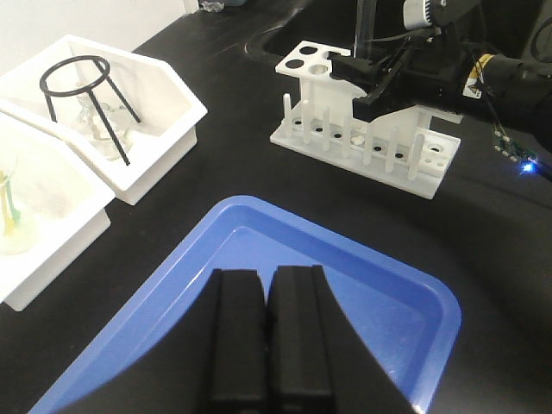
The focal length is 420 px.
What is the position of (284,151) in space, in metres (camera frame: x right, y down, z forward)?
(0.020, -0.050, 0.554)

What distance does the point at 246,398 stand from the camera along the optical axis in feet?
0.236

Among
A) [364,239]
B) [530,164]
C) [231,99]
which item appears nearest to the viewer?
[530,164]

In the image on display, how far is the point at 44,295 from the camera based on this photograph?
44.3cm

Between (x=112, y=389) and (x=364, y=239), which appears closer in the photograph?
(x=112, y=389)

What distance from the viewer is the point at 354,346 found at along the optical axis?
8.4 cm

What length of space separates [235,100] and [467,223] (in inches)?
14.24

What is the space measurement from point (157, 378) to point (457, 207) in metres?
0.455

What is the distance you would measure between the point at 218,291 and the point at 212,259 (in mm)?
352

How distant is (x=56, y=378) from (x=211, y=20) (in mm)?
657

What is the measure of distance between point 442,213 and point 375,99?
0.170 m

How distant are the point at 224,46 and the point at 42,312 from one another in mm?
514

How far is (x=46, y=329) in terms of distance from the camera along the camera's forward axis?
0.418 metres

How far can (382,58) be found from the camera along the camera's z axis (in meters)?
0.416

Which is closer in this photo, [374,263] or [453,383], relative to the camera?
[453,383]

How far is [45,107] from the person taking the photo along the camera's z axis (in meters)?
0.560

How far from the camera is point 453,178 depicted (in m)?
0.493

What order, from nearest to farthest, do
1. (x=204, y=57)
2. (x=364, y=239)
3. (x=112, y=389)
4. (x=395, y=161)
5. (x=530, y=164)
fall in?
1. (x=112, y=389)
2. (x=530, y=164)
3. (x=364, y=239)
4. (x=395, y=161)
5. (x=204, y=57)

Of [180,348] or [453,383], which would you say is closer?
[180,348]

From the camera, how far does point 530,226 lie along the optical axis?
0.441m

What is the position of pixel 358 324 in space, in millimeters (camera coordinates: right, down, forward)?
(81, 123, 388)

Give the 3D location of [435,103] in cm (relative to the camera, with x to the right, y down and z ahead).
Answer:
(14.6, -7.6, 37.4)

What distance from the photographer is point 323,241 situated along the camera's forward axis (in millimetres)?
421
